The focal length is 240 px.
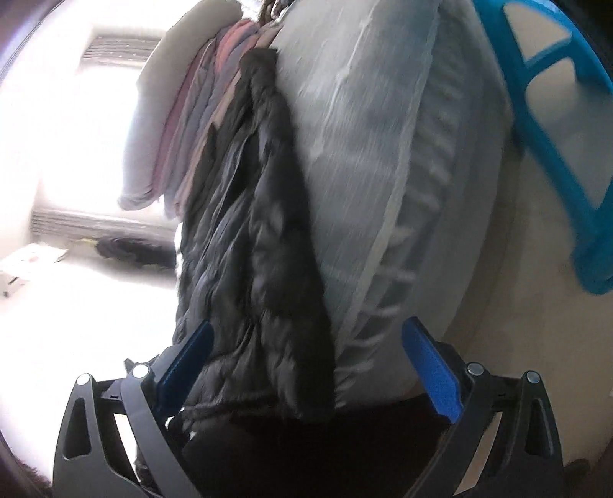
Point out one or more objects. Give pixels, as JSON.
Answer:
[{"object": "puffer", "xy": [253, 249]}]

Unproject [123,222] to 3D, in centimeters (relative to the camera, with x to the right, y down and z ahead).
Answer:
(-186.2, -31.8, 182.1)

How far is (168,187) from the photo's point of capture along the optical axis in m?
0.72

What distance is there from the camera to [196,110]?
22.06 inches

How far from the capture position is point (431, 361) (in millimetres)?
74

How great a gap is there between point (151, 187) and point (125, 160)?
0.503ft

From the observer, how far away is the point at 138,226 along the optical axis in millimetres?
1907

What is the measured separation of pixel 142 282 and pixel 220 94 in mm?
1994

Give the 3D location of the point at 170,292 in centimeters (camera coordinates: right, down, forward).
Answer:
(-128.4, 36.5, 191.3)

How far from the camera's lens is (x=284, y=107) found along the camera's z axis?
6.76 inches

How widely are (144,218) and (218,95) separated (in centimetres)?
197.2

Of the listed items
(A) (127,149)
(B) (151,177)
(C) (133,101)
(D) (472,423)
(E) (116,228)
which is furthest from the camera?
(E) (116,228)

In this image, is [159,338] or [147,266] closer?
[159,338]

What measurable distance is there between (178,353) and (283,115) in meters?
0.18

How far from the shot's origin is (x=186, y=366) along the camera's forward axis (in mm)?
79

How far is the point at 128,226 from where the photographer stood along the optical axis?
1856mm

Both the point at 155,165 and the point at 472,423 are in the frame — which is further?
the point at 155,165

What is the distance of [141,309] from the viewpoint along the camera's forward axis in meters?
1.55
